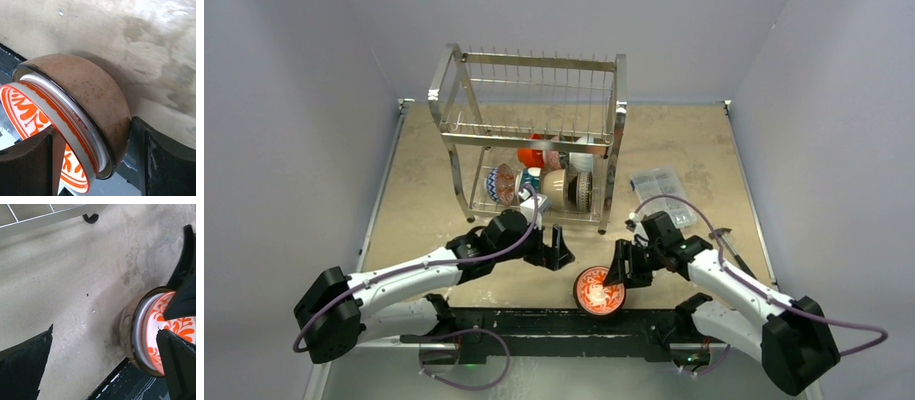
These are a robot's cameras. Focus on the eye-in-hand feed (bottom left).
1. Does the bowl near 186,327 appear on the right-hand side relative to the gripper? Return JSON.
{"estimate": true}
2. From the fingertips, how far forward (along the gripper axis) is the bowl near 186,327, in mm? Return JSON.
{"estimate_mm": 70}
